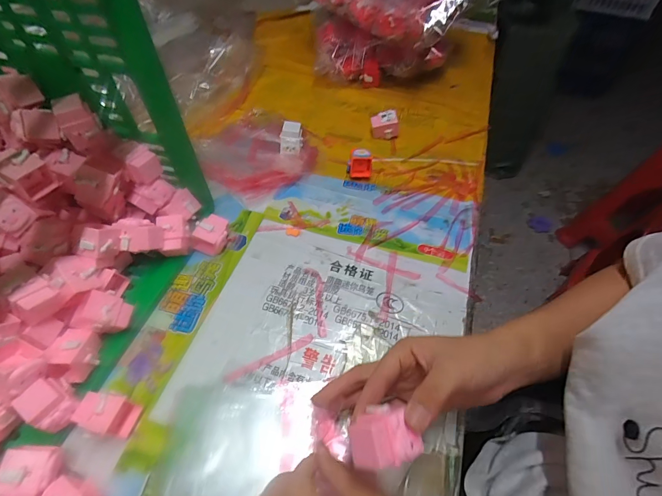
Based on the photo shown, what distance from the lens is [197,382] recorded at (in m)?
0.37

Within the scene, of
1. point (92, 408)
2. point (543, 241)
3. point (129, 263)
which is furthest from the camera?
point (543, 241)

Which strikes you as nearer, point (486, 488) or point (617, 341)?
point (617, 341)

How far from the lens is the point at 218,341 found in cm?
40.0

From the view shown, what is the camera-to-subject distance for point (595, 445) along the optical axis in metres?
0.26

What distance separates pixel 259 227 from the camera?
494mm

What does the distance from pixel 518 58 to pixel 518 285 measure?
776 mm

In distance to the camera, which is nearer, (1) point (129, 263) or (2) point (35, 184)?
(2) point (35, 184)

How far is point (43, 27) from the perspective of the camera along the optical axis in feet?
1.06

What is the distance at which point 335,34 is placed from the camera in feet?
2.20

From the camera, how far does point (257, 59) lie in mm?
753

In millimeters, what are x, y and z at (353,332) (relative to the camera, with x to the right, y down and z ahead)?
(27, 99, 408)

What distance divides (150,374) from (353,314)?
0.23 metres

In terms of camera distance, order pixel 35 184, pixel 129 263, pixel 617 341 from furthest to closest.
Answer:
pixel 129 263 > pixel 35 184 > pixel 617 341

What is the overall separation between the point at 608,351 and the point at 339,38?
670 millimetres

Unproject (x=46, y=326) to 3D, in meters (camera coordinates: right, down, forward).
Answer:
(-0.279, 0.077, 0.342)

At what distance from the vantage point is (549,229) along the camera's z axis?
55.38 inches

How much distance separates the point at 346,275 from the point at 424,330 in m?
0.12

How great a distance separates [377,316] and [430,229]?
6.39 inches

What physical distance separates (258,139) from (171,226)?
24.0 cm

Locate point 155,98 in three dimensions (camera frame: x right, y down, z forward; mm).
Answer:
(-179, -153, 357)

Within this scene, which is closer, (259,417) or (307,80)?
(259,417)

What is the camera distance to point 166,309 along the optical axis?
1.375 ft
